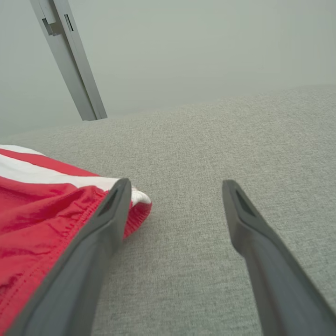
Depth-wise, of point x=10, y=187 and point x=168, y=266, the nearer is point x=168, y=266.
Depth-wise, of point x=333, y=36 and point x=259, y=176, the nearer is point x=259, y=176.
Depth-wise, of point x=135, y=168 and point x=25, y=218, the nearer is point x=25, y=218.
